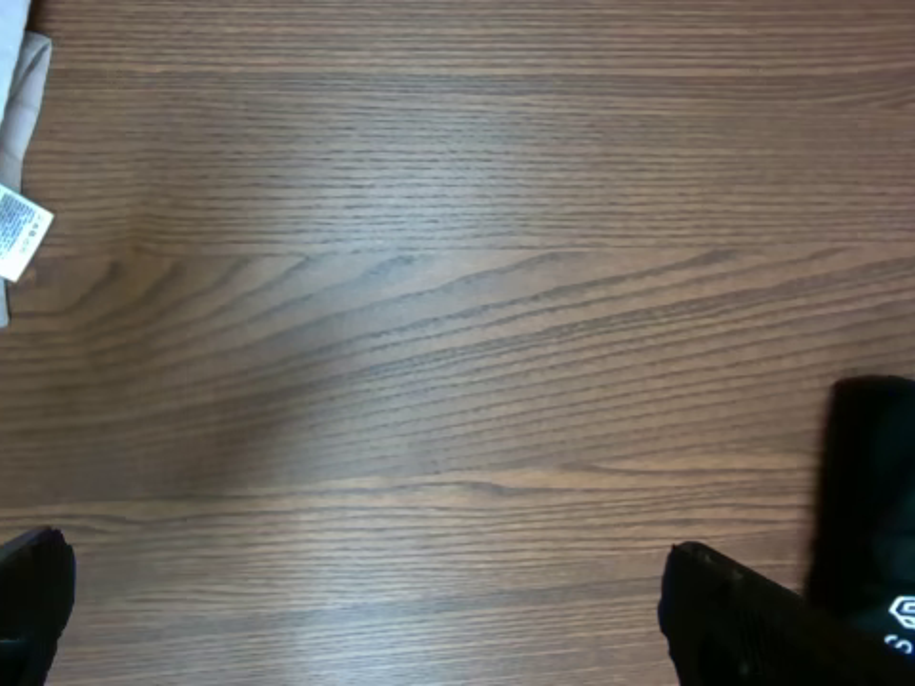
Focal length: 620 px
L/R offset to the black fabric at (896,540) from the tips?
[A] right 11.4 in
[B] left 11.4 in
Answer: A
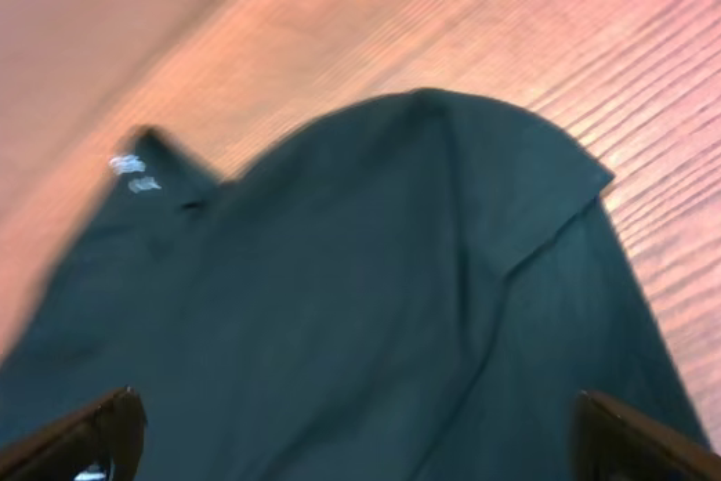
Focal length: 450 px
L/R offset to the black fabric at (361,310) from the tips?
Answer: right 0.2 in
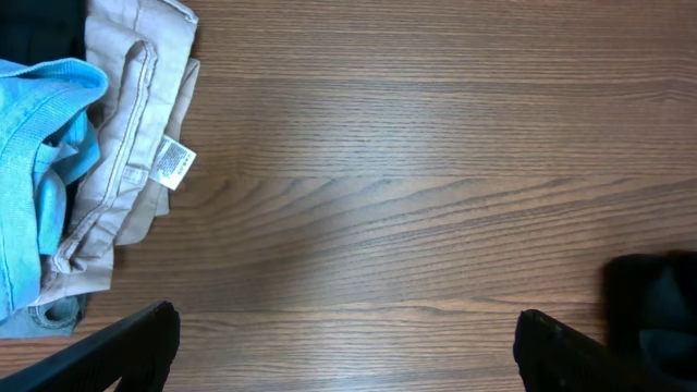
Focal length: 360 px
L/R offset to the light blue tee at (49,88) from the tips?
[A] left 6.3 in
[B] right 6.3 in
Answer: A
